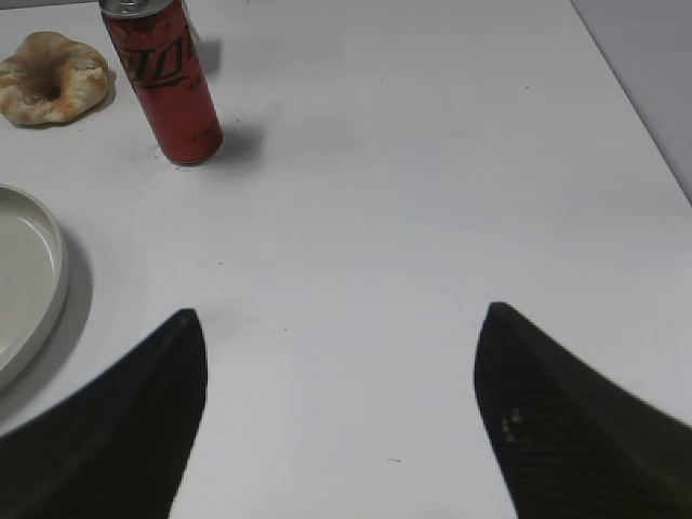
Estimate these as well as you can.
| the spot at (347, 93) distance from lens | 505mm |
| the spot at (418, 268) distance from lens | 384mm |
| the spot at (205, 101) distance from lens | 435mm |
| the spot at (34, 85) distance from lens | 507mm |
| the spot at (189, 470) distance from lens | 313mm |
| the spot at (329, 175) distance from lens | 445mm |
